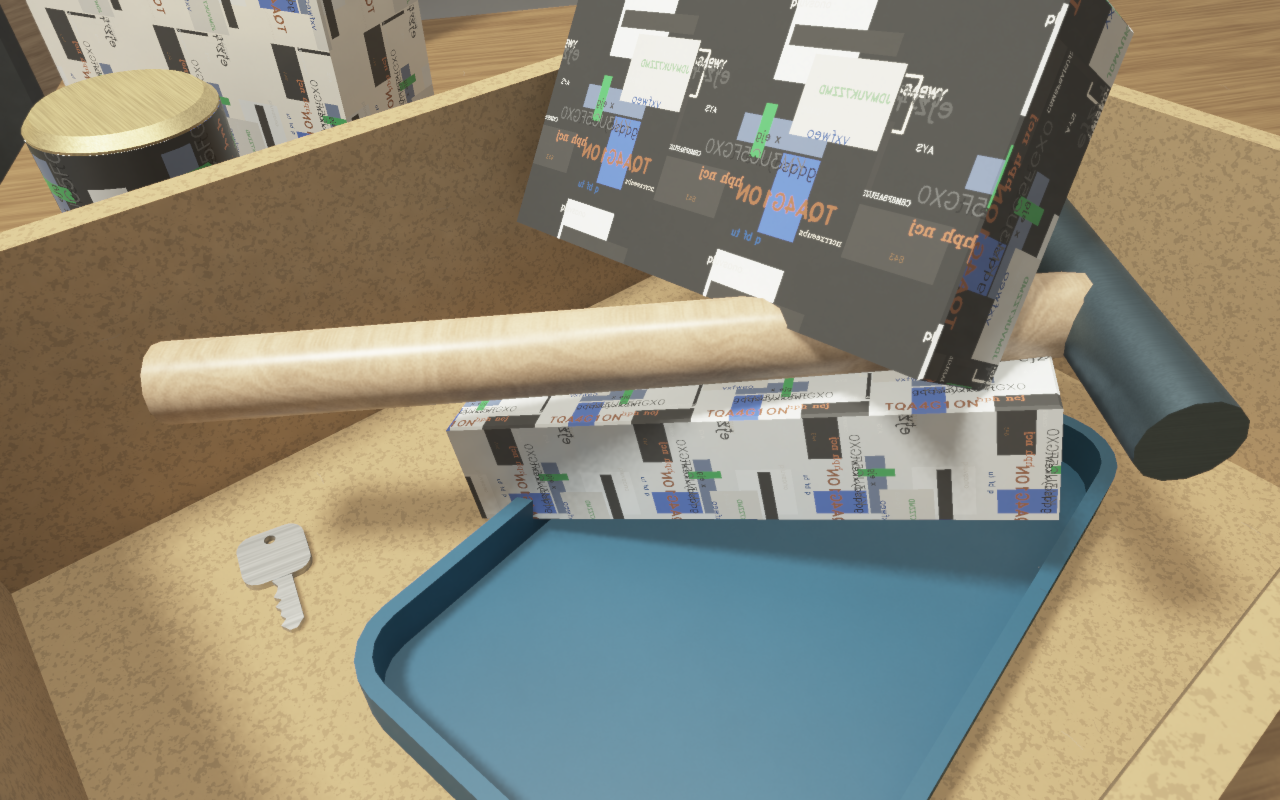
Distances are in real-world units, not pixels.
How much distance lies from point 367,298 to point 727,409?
0.15 meters

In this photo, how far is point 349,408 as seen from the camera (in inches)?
10.09

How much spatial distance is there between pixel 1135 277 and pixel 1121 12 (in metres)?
0.51

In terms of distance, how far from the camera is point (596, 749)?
0.25 m

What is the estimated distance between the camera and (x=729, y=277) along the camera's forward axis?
0.854 feet

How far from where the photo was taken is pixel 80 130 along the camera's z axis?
0.30 meters

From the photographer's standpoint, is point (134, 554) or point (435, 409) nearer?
point (134, 554)

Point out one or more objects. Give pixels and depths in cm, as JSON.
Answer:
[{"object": "key", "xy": [277, 568], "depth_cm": 30.3}, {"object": "box", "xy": [775, 450], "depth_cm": 26.4}]

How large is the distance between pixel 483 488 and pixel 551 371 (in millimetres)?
76

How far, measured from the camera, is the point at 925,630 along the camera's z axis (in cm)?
28.2

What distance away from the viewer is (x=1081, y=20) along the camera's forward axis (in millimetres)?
204

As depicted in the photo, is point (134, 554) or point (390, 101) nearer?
point (134, 554)

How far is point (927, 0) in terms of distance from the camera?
0.22 m

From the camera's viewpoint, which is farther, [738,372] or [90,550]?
[90,550]

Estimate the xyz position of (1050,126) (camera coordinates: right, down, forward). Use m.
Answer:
(0.100, -0.066, 0.212)

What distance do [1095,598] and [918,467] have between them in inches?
3.74

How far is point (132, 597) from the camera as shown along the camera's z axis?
0.30m

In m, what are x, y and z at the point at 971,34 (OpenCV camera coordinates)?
(0.081, -0.089, 0.212)
